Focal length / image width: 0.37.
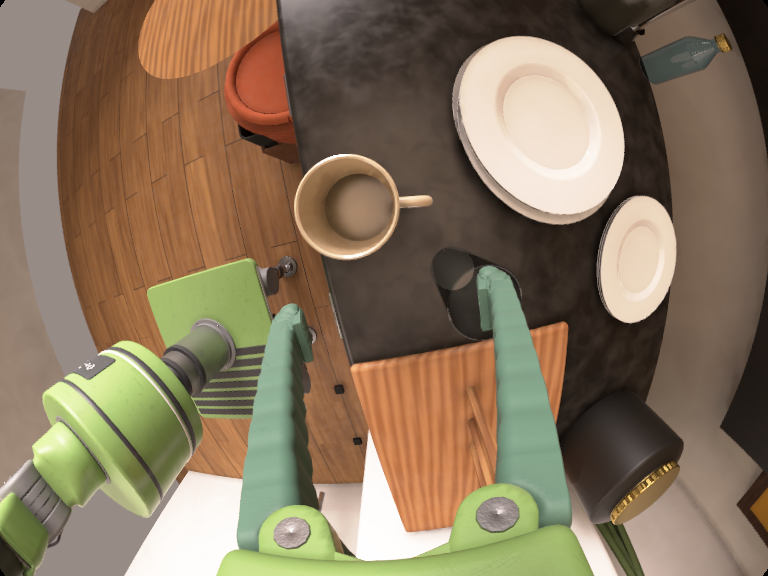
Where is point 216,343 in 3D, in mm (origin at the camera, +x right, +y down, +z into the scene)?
(-523, 173, 780)

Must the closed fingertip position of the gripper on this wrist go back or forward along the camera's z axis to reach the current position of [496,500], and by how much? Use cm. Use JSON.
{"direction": "back", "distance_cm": 18.7}

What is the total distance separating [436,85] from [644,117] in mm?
396

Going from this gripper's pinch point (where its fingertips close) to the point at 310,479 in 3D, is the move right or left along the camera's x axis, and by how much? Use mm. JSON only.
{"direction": "left", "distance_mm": 33}

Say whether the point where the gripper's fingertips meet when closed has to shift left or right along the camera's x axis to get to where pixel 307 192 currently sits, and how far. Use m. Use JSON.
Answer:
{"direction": "left", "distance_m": 0.084}

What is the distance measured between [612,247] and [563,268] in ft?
0.304

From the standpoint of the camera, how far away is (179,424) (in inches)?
17.67

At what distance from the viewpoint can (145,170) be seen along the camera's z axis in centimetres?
116.4

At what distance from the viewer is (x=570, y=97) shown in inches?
11.01

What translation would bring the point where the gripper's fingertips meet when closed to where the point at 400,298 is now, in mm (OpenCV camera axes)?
(16, -2, 162)

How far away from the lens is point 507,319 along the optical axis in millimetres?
138

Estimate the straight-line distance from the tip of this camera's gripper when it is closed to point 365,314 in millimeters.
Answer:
174

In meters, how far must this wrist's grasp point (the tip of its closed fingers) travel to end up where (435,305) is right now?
0.176

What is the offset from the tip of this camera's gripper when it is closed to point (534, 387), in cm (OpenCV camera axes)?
(4.5, 1.7, -14.9)

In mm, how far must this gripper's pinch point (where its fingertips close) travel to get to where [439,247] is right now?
171

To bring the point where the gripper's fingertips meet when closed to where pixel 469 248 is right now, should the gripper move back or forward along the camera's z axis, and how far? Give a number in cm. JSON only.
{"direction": "forward", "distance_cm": 14.0}

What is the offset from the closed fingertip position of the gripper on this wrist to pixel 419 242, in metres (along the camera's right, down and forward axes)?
(0.040, -0.077, 0.140)

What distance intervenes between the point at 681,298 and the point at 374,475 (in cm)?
179.6

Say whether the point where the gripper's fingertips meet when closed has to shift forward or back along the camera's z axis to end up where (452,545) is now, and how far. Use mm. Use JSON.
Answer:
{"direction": "back", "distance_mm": 194}

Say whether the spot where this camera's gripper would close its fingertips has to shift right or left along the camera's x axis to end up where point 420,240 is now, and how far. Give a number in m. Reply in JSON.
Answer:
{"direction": "right", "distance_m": 0.042}
